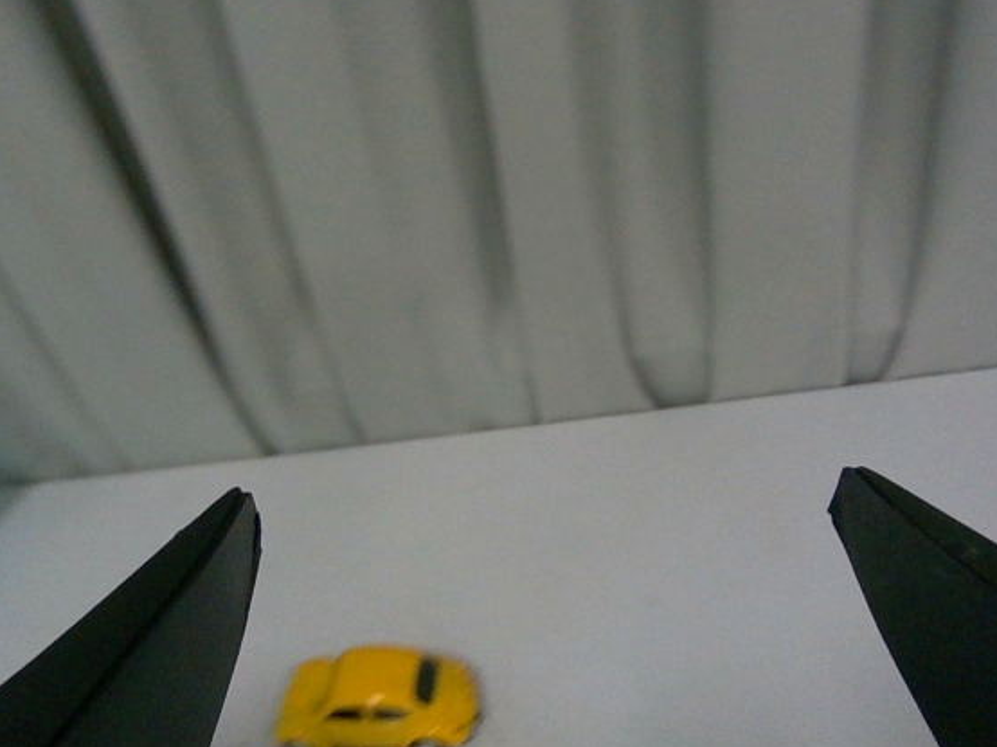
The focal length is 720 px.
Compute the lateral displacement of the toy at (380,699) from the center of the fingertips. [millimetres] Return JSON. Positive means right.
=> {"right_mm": -47}
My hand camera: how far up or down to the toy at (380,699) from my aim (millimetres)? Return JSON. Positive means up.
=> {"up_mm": -267}
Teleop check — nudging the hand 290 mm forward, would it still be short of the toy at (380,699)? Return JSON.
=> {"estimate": false}
